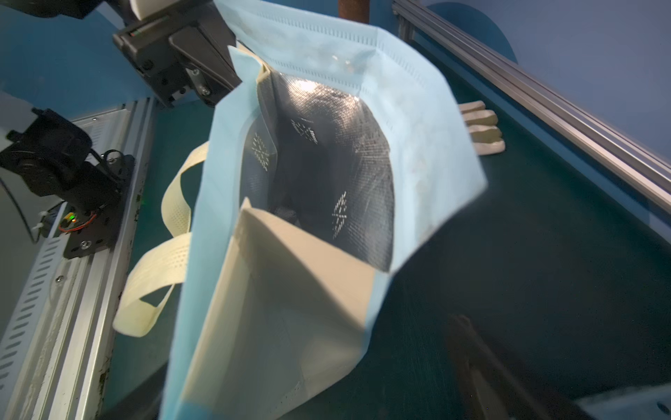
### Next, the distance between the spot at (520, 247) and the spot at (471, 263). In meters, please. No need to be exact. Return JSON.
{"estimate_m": 0.07}

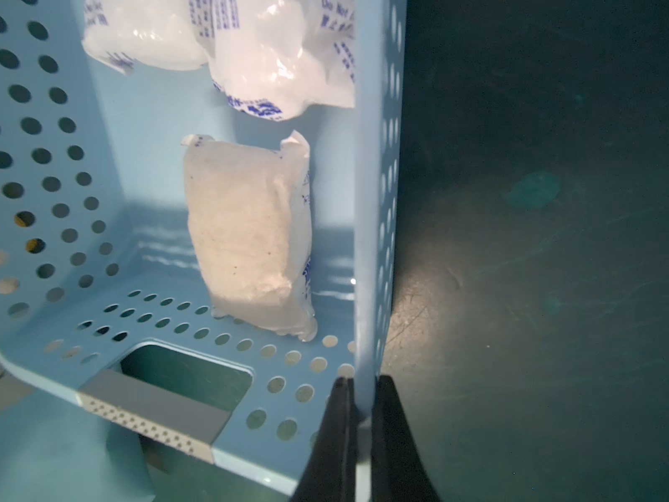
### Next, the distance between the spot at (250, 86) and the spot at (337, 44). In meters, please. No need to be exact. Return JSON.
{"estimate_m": 0.03}

